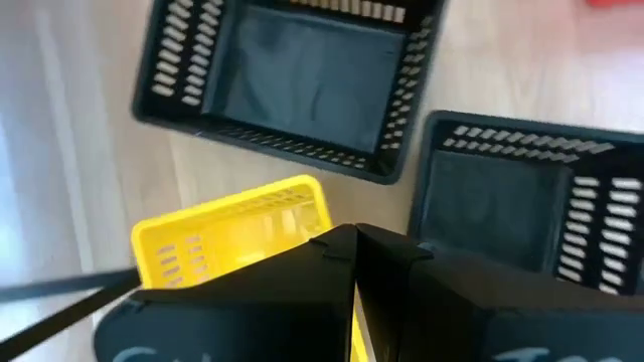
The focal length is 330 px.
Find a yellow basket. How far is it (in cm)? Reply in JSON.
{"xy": [226, 246], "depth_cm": 23.3}
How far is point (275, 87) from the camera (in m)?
0.224
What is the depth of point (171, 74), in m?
0.198
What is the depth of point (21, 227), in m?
0.258
